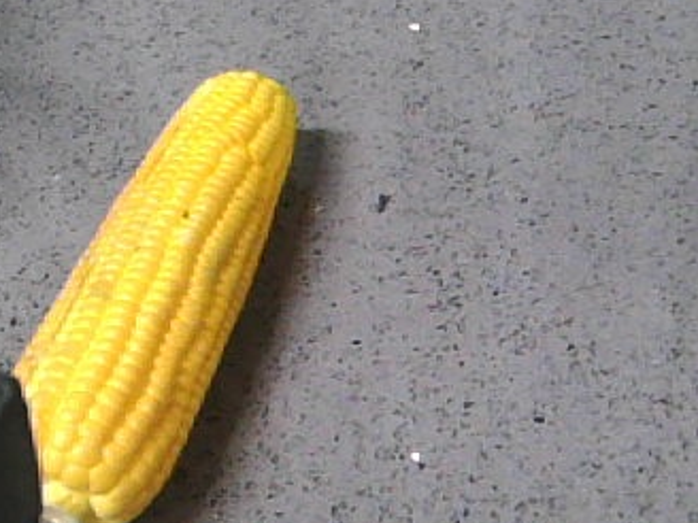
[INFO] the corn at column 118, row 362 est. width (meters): 0.047
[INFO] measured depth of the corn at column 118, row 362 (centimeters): 27.2
